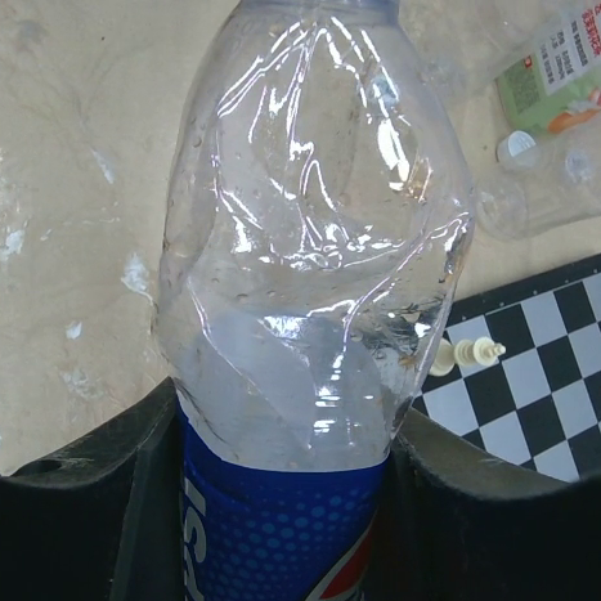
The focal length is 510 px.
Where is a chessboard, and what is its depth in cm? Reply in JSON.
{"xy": [573, 406], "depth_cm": 37.8}
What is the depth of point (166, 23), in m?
0.336
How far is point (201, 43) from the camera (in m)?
0.343
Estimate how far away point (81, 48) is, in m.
0.314
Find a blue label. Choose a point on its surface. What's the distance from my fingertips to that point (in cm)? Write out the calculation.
Where the fingertips would meet: at (274, 372), depth ≈ 14.9 cm
Blue label: at (276, 542), depth ≈ 8.6 cm
Ahead = object depth − fingertip depth = 8.6 − 14.9 = -6.3 cm
Right of the fingertips ≈ 0.1 cm
Down from the fingertips ≈ 2.1 cm
Straight-line distance = √(ahead² + right² + down²) = √((-6.3)² + 0.1² + 2.1²) = 6.6 cm
